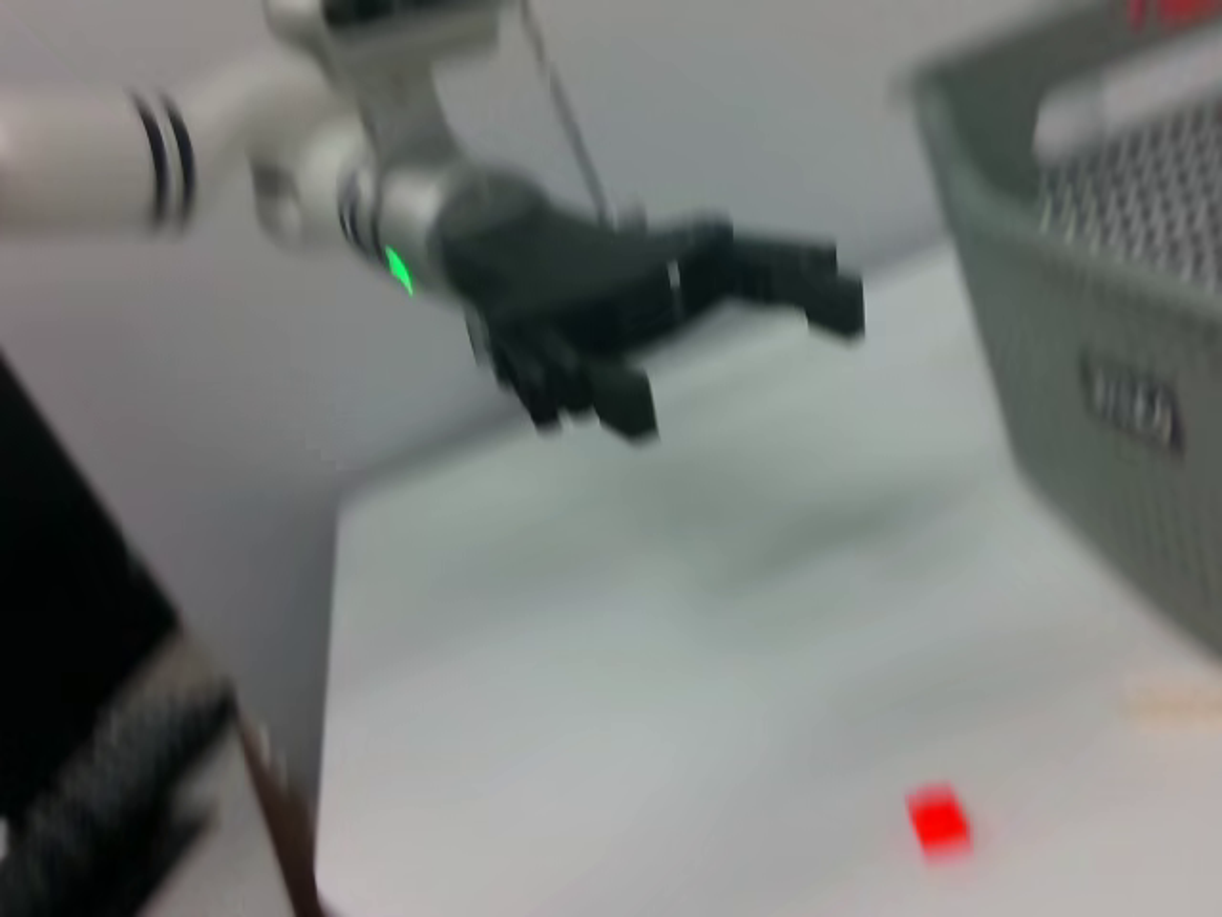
Can you tell how far the red block at x=936, y=820 is from the camera? Tell me briefly. 37.6 cm.
What gripper opening do I need for the red block at x=936, y=820? Tell me briefly. Around 1.7 cm across.
Where along the depth axis is the bin at x=1108, y=344, counting from the camera? Tell me briefly. Looks like 35.7 cm.
